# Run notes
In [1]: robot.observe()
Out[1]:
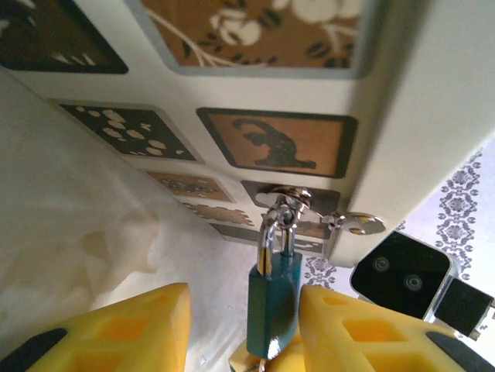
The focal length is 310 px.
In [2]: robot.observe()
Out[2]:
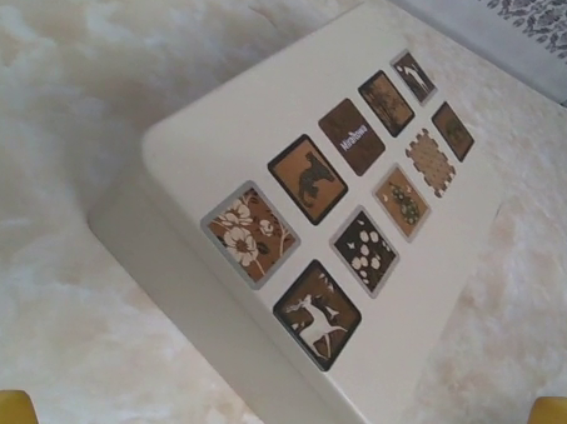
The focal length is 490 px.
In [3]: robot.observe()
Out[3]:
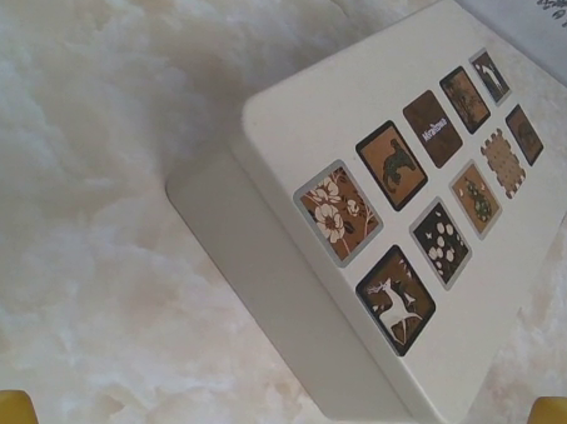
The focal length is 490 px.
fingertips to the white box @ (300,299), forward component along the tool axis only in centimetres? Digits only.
13.3
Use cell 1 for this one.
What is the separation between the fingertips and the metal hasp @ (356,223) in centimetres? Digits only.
4.1
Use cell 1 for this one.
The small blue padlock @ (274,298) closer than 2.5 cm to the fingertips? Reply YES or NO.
YES
